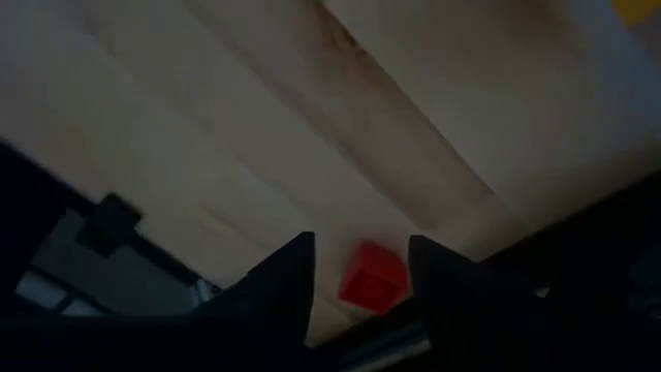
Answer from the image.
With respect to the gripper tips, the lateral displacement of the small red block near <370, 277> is 1.1 centimeters to the right.
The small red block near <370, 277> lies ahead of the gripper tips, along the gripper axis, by 7.1 centimeters.
